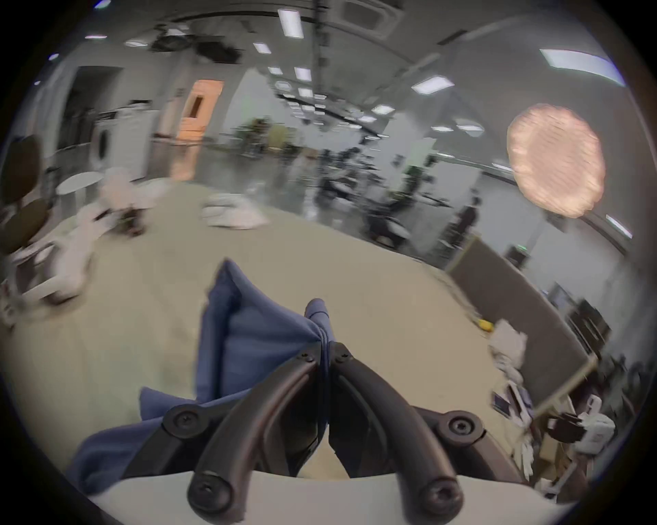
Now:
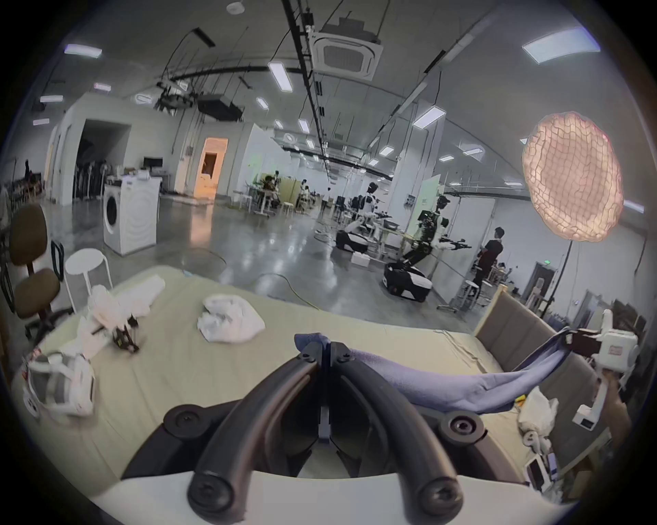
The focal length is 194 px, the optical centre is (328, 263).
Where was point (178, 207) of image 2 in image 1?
[162, 147]
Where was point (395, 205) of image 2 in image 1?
[383, 161]
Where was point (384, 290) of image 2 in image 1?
[362, 234]
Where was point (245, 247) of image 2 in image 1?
[228, 185]
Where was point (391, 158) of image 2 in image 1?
[385, 117]
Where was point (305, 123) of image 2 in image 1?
[305, 72]
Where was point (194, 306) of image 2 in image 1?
[198, 204]
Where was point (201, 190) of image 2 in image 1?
[183, 133]
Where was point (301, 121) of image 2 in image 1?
[301, 70]
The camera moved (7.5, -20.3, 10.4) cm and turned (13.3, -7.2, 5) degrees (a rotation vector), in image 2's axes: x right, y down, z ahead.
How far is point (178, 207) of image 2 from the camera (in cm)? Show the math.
Match in image 1: (162, 147)
Lens distortion: too large to triangulate
Depth ≈ 385.0 cm
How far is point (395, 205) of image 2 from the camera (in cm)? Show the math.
Match in image 1: (383, 161)
Lens distortion: too large to triangulate
Depth ≈ 542.8 cm
